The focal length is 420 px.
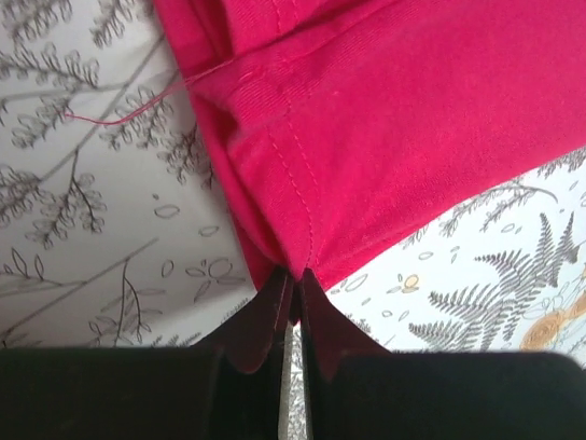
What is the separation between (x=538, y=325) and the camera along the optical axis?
0.916ft

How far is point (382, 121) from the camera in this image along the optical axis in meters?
0.139

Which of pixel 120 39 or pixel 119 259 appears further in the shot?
pixel 119 259

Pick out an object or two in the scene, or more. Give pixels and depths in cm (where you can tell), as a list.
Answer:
- pink tee (392, 101): 13.7 cm
- loose thread (119, 122)

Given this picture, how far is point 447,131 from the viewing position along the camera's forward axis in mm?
151

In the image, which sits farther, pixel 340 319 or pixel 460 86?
pixel 460 86

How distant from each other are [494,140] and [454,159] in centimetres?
2.0

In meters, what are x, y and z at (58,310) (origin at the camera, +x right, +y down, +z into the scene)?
(-0.070, 0.027, 0.126)

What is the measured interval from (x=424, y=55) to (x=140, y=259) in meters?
0.110

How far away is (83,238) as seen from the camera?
4.67 inches

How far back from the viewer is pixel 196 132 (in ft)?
0.385

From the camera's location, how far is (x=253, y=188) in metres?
0.125

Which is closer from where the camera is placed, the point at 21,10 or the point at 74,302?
the point at 21,10

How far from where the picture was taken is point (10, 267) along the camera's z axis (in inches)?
4.48

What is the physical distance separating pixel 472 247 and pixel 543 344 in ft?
0.517

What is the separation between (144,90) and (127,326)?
0.077m

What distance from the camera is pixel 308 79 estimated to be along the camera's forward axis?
11.8 centimetres

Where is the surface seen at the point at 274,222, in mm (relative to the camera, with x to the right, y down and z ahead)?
(-6, 1, 130)
